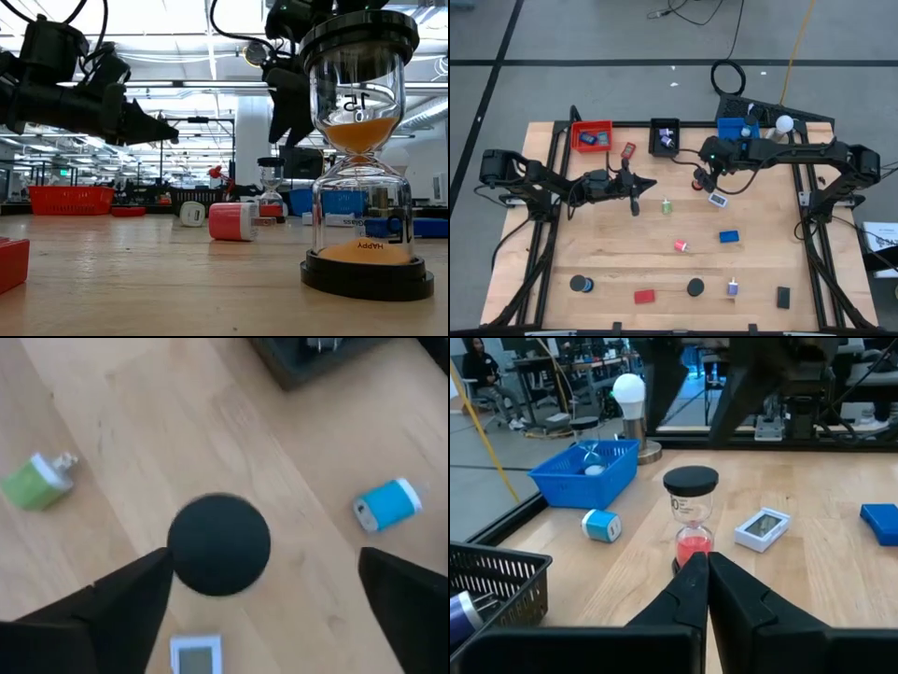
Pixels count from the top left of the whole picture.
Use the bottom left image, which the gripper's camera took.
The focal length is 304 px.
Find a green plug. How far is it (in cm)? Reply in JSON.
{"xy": [37, 483], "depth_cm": 20.6}
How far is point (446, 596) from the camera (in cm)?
6.9
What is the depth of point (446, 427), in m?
0.25
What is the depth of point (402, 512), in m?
0.21
